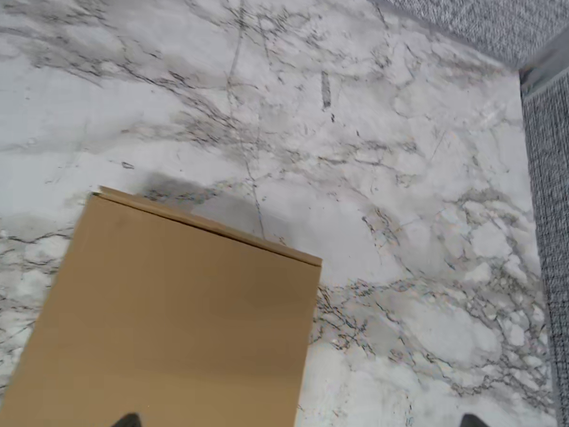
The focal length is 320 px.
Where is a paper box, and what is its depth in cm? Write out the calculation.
Pixel: (166, 343)
Edge pixels: (27, 342), (300, 389)
Apparent span = √((300 - 27)² + (389 - 342)²) = 277 px
Real span ≈ 15.3 cm
Distance from the camera = focal length · real span / apparent span = 320 · 15.3 / 277 = 17.7 cm
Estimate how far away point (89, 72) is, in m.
0.260
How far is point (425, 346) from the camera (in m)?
0.303
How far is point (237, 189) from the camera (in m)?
0.278
